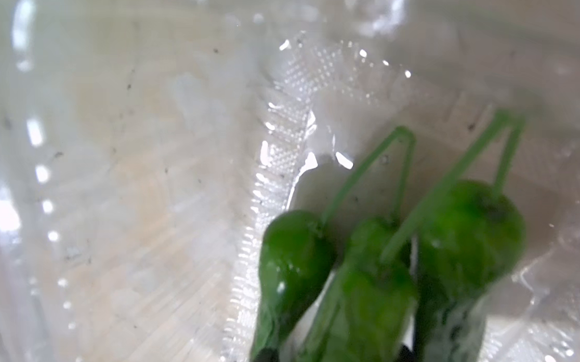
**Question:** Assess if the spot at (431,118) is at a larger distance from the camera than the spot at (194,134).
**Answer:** No.

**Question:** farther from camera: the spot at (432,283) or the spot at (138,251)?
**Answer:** The spot at (138,251).

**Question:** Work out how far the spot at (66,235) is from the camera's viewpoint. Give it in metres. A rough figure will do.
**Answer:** Roughly 0.17m.

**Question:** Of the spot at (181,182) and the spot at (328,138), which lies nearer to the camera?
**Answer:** The spot at (328,138).

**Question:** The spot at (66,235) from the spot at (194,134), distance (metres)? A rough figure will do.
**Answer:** Roughly 0.10m.

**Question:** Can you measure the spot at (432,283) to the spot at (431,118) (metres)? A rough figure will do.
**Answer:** Roughly 0.04m.

